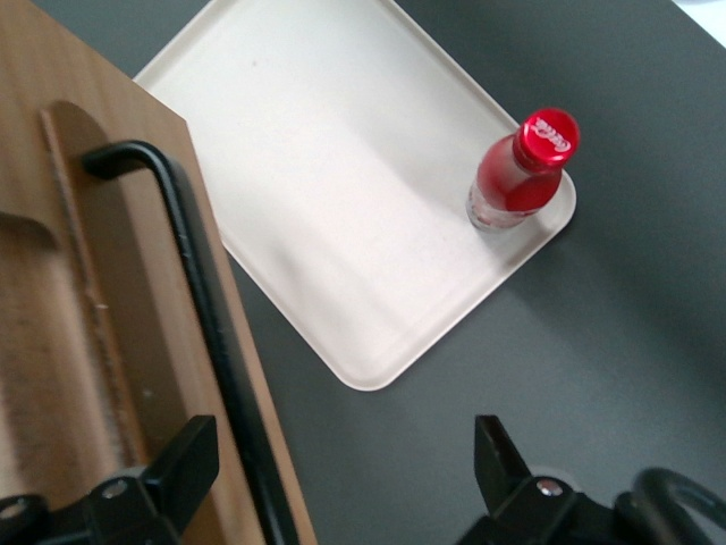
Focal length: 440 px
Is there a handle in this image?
yes
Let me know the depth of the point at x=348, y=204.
410 mm
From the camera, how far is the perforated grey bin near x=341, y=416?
not in frame
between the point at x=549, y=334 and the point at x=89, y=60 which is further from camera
the point at x=549, y=334
